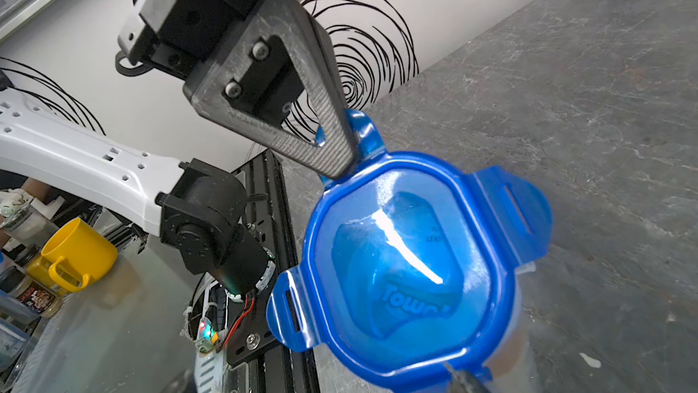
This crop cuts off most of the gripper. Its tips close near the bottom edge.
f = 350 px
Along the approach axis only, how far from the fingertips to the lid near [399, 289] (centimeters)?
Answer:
~3.6 cm
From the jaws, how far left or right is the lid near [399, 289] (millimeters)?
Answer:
26 mm to the right
